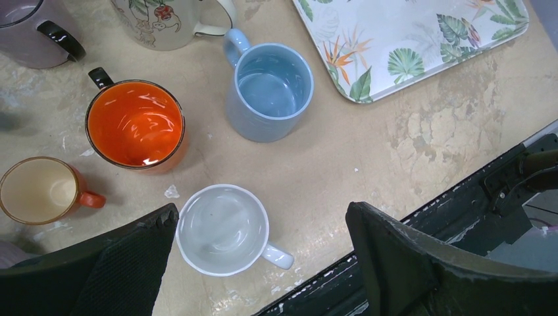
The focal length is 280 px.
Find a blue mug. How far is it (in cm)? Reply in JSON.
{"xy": [272, 85], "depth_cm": 39.2}
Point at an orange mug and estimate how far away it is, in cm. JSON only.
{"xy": [43, 185], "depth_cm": 29.1}
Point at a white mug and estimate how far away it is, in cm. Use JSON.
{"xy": [224, 223], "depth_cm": 35.1}
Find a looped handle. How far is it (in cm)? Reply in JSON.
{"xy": [237, 45], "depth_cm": 32.1}
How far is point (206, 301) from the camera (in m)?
0.337
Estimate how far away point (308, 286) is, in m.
0.368
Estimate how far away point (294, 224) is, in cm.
37.8
